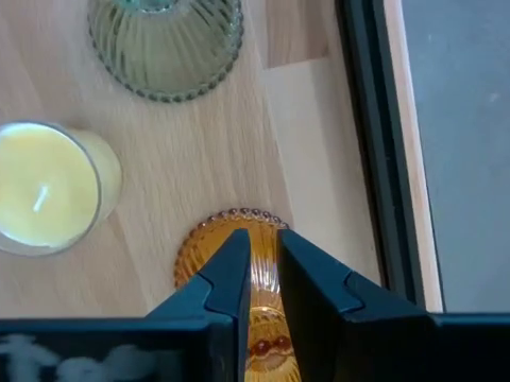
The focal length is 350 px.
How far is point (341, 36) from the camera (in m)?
0.210
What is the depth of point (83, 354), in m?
0.034
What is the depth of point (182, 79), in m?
0.157
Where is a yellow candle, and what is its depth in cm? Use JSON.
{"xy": [46, 175], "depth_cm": 13.1}
